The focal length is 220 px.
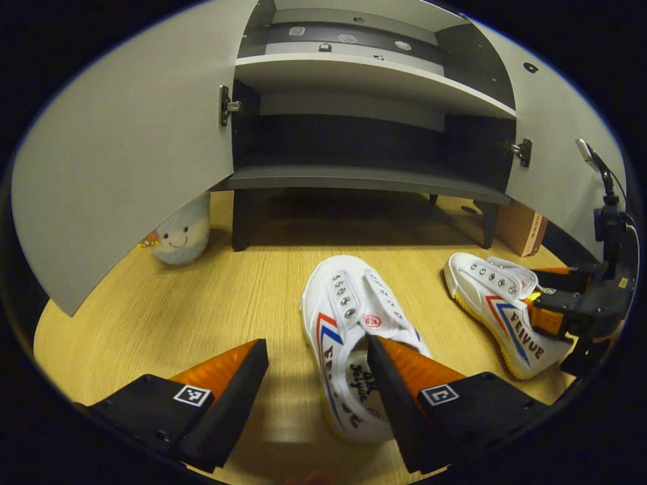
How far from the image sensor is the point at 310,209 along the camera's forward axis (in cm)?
44.4

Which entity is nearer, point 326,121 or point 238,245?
point 238,245

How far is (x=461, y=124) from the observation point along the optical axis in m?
0.36

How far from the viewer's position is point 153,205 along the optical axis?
109 mm

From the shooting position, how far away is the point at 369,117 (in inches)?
16.72

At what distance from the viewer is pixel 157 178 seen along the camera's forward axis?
10.8 cm

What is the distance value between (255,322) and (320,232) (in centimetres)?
21.2

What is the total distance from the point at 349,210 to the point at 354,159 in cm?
12.4

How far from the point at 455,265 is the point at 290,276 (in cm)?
22.6

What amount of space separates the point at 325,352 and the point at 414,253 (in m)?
0.25

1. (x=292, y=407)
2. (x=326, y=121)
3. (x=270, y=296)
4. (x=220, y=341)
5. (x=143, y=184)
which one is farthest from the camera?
(x=326, y=121)

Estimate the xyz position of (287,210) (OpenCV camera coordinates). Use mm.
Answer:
(-74, -75, 434)

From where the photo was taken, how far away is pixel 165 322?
18.1 cm

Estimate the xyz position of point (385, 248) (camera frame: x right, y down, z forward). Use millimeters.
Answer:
(101, 11, 336)

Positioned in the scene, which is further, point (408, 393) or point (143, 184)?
point (143, 184)

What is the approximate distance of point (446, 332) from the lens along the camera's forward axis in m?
0.20

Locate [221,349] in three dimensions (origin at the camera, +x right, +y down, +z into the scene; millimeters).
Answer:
(-99, 119, 170)

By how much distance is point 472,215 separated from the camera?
1.632ft

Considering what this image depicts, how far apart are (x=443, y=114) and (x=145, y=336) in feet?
2.52

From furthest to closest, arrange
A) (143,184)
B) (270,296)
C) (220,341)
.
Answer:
(270,296)
(220,341)
(143,184)

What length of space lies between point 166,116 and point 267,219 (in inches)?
12.10

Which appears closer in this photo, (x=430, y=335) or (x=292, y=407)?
(x=292, y=407)

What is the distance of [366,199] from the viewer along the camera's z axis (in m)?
0.51
